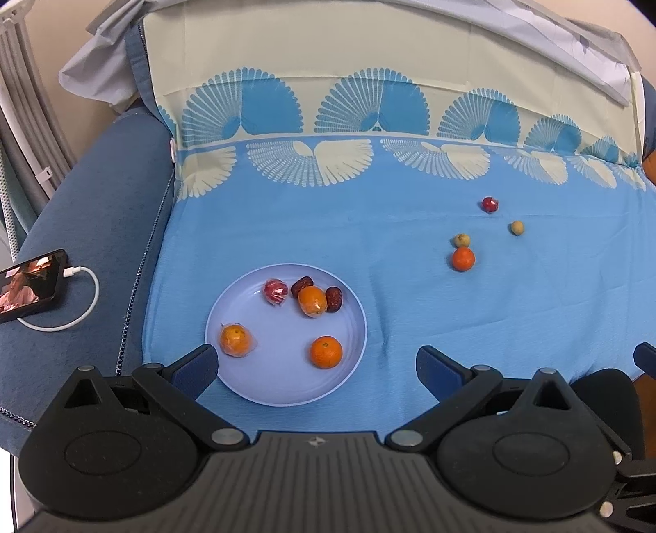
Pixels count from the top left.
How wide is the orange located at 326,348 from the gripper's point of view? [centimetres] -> Somewhere near 3.8 cm.
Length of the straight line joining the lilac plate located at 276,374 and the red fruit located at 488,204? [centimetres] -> The distance is about 48.5 cm.
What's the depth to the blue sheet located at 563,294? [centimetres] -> Approximately 40.3 cm.
